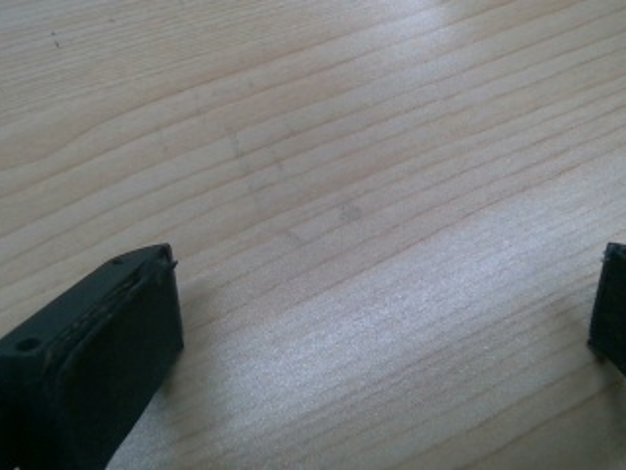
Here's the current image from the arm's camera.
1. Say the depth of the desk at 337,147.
4.7 in
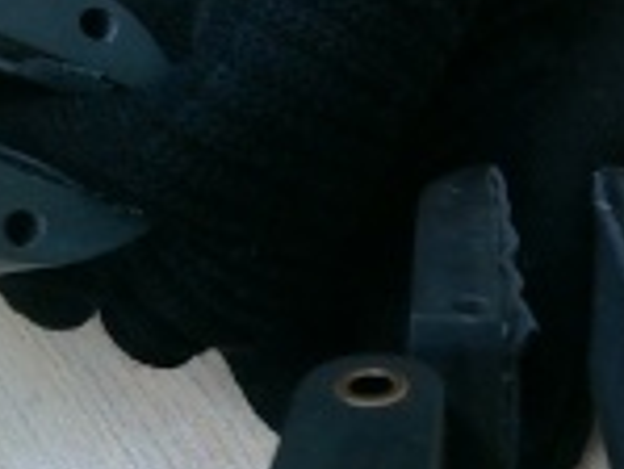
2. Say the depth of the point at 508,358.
2.5 in
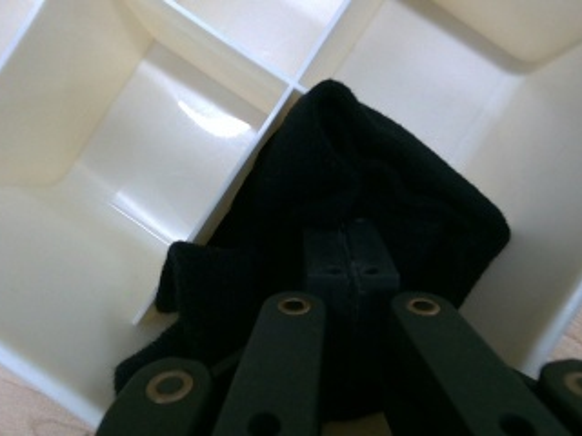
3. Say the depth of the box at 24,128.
4.1 in
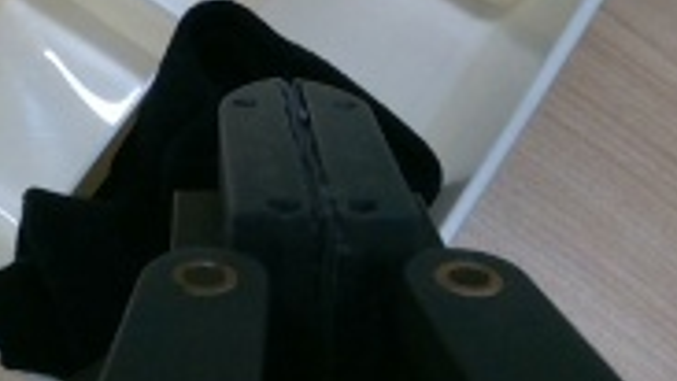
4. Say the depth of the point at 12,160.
7.6 in
